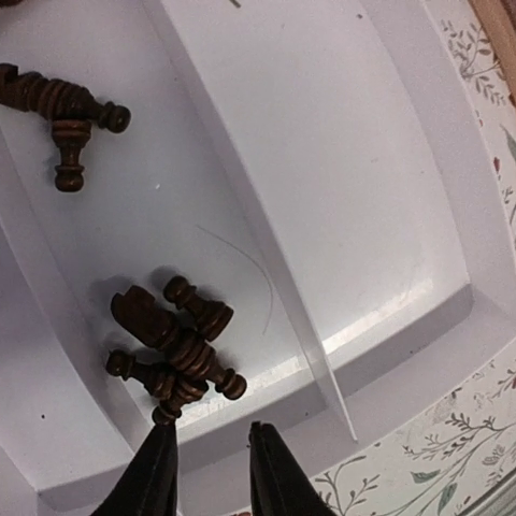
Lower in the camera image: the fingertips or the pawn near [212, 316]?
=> The fingertips are lower in the camera image.
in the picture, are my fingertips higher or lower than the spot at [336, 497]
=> In the picture, the fingertips appear higher than the spot at [336, 497].
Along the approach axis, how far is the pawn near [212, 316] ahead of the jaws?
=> About 5.3cm, forward only.
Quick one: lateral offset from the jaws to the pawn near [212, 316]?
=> From here, 0.1cm left.
